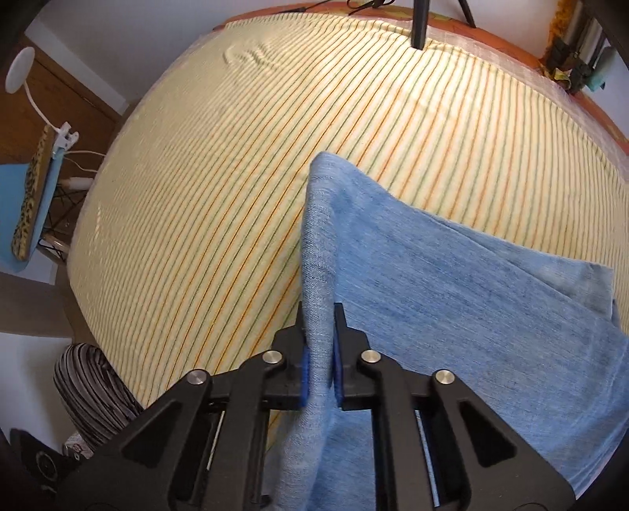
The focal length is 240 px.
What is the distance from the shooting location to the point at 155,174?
0.224m

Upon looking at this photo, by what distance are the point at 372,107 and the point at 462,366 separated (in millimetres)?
213

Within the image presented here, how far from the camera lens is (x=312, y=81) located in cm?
19.7

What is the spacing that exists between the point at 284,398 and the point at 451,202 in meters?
0.159

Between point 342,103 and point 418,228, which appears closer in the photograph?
point 418,228

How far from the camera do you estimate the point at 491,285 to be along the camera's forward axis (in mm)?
128

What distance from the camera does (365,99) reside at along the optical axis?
179mm

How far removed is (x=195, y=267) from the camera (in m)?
0.187

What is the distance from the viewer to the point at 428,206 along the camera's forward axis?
0.501ft

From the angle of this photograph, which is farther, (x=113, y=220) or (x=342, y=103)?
(x=113, y=220)

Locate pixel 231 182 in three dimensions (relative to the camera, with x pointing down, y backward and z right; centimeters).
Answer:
(-6.2, -19.3, -7.2)

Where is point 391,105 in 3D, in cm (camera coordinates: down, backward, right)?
(-12.9, -17.2, 6.6)

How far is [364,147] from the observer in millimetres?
171

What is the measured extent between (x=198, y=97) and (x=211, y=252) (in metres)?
0.223

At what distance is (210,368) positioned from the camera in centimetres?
17.3

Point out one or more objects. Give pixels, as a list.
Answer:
- black tripod leg (420, 23)

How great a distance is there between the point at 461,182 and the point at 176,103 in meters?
0.362
